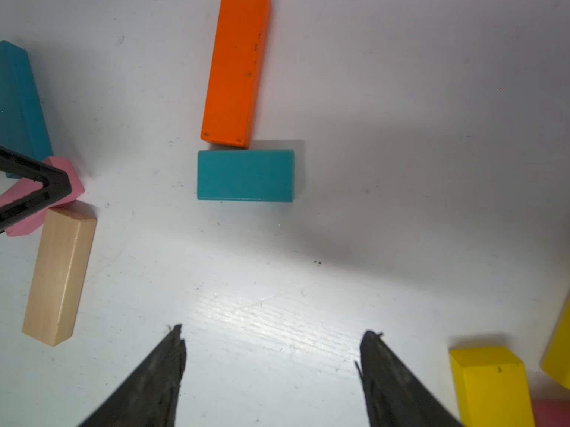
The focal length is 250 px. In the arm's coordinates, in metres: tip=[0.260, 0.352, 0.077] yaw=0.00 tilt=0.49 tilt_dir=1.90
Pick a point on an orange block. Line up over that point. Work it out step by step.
Orange block: pixel (246, 4)
Spot straight below the gripper: (290, 287)
Offset right in the picture ≈ -0.026 m
Offset up in the picture ≈ 0.160 m
Picture right, in the arm's axes = (cos(yaw), sin(yaw)) = (cos(0.00), sin(0.00)) = (1.000, 0.000)
Picture up, in the arm's axes = (-sin(yaw), cos(yaw)) = (0.000, 1.000)
Move = offset right · picture right + offset up · picture up = -0.026 · (1.000, 0.000) + 0.160 · (0.000, 1.000) = (-0.026, 0.160) m
New position = tip + move = (0.260, 0.352) + (-0.026, 0.160) = (0.234, 0.512) m
Length of the move = √((-0.026)² + 0.160²) = 0.162 m
Lined up before moving (within 0.02 m)? 0.162 ≥ 0.02, so no
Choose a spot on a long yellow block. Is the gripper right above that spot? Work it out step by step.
Long yellow block: pixel (489, 372)
Spot straight below the gripper: (290, 287)
Offset right in the picture ≈ 0.105 m
Offset up in the picture ≈ -0.033 m
Picture right, in the arm's axes = (cos(yaw), sin(yaw)) = (cos(0.00), sin(0.00)) = (1.000, 0.000)
Picture up, in the arm's axes = (-sin(yaw), cos(yaw)) = (0.000, 1.000)
Move = offset right · picture right + offset up · picture up = 0.105 · (1.000, 0.000) + (-0.033) · (0.000, 1.000) = (0.105, -0.033) m
New position = tip + move = (0.260, 0.352) + (0.105, -0.033) = (0.365, 0.319) m
Length of the move = √(0.105² + (-0.033)²) = 0.110 m
Lined up (within 0.02 m)? 0.110 ≥ 0.02, so no
